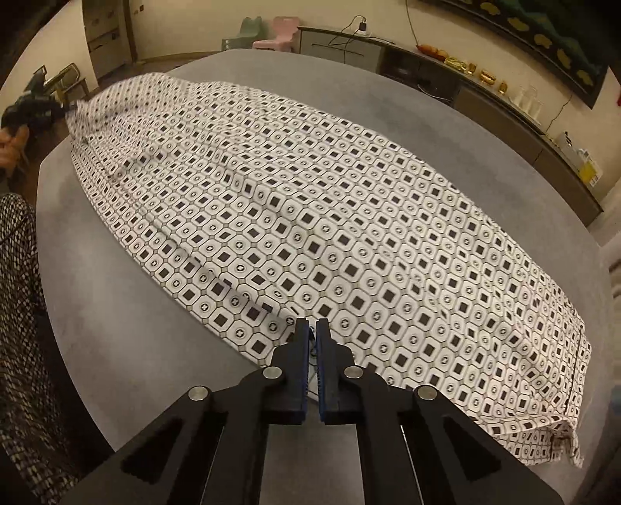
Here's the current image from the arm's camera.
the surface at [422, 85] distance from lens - 108 cm
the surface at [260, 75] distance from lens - 26 cm
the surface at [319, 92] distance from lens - 23 cm
